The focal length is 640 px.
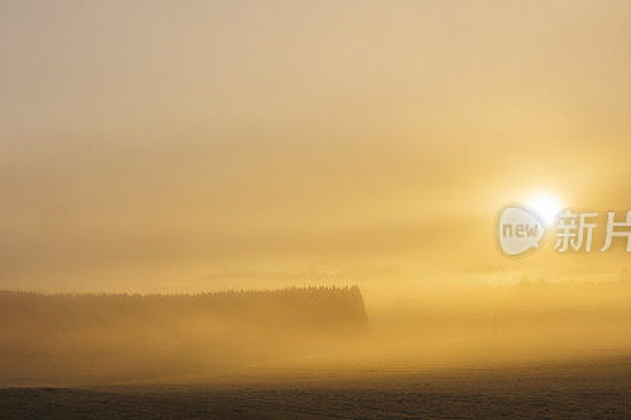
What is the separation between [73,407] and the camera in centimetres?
4564

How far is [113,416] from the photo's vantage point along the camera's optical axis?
41.0 metres

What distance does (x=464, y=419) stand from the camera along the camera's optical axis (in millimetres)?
43225

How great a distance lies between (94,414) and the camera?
136 feet

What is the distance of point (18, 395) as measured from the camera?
54.7 metres

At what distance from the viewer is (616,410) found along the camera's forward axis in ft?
153

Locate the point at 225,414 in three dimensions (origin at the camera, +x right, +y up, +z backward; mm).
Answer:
(-6294, -14165, -43067)

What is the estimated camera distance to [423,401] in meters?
54.8

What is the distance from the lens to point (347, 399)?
56.3m

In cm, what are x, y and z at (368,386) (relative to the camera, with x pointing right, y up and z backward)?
(569, -2030, -7384)

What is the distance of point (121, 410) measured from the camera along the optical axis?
44.7m
